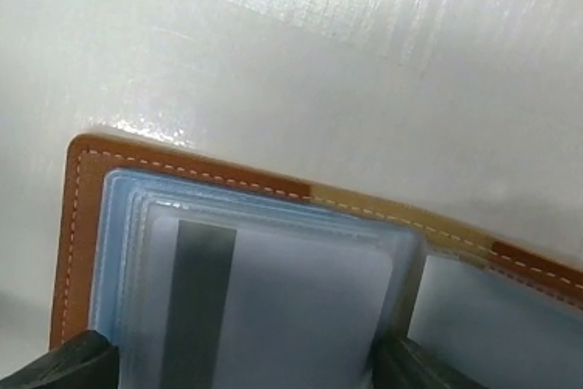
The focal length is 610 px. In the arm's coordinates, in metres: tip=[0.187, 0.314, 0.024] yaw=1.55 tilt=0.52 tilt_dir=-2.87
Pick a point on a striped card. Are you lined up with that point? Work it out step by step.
Striped card: pixel (189, 371)
Going straight down, the gripper lands at: (253, 360)
Gap right in the image ~ -0.016 m
Gap up in the image ~ -0.004 m
Image right, in the arm's axes = (cos(yaw), sin(yaw)) = (cos(1.55), sin(1.55)) = (0.021, 1.000)
Image up, in the arm's axes = (-sin(yaw), cos(yaw)) = (-1.000, 0.021)
Move = gap right * image right + gap up * image up = -0.016 * (0.021, 1.000) + (-0.004) * (-1.000, 0.021) = (0.004, -0.016) m
Goal = tip + move = (0.187, 0.314) + (0.004, -0.016) = (0.191, 0.298) m
Length of the move = sqrt(0.004**2 + (-0.016)**2) = 0.016 m
Lined up (within 0.02 m)? 0.016 < 0.02, so yes
